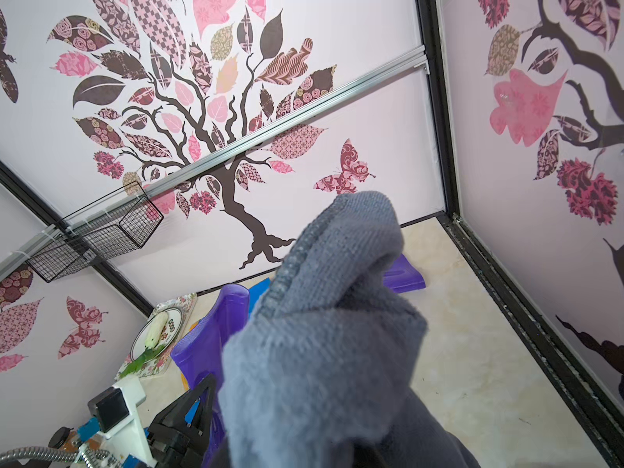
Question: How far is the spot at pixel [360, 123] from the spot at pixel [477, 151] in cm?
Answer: About 29.2 cm, straight-line.

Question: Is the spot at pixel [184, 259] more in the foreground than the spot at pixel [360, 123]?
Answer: No

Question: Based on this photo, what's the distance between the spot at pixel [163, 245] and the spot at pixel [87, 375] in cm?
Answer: Straight line: 44.9 cm.

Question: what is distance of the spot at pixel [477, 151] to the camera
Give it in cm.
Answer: Somewhere near 60.4 cm.

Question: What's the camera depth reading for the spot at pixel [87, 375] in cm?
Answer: That's 82.8 cm.

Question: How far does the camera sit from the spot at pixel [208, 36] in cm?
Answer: It's roughly 59.7 cm from the lens.

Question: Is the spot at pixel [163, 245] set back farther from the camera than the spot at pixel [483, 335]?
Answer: Yes

